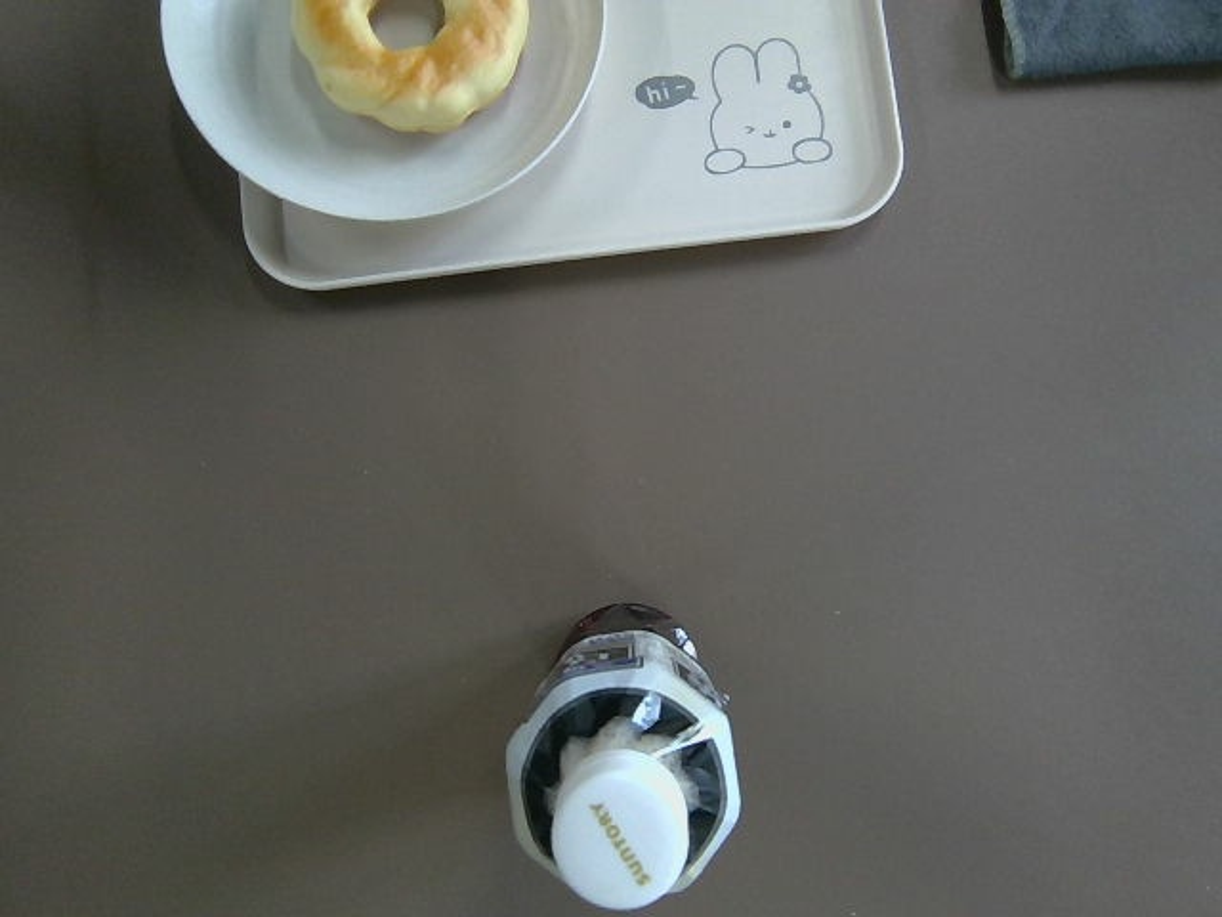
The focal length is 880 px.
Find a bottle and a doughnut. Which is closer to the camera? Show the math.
Bottle: at (621, 768), depth ≈ 20.0 cm
Doughnut: at (430, 86), depth ≈ 39.0 cm
Compare the depths: 20.0 < 39.0
Closer: bottle
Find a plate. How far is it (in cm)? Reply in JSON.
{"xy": [252, 96], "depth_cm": 41.2}
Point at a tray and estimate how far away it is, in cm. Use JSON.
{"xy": [697, 144], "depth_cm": 41.7}
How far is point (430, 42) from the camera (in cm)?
41.5
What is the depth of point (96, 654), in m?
0.408
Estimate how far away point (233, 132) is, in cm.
39.9
